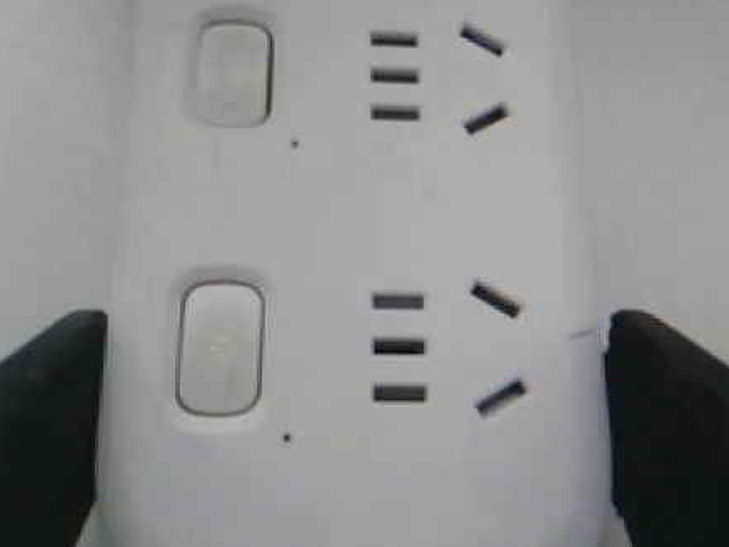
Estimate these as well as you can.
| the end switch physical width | 1.1 cm |
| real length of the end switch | 1.8 cm |
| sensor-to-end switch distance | 11.3 cm |
